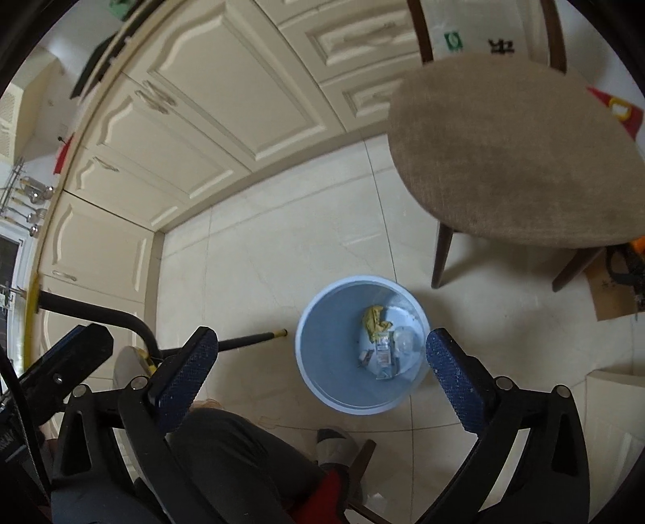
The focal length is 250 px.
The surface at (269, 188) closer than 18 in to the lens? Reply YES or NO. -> NO
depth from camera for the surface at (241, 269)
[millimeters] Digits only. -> 958
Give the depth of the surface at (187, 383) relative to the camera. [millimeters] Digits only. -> 84
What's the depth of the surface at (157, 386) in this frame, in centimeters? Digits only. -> 7.1
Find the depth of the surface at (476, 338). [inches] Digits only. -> 21.9
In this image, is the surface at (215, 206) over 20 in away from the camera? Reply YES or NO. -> YES
